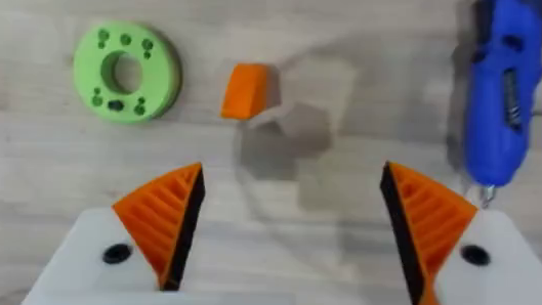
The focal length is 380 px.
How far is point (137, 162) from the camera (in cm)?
36.0
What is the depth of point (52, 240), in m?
0.383
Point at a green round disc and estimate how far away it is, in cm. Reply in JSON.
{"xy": [117, 38], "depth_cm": 31.8}
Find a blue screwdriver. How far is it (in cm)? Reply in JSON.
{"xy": [511, 9], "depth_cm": 28.1}
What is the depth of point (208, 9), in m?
0.330
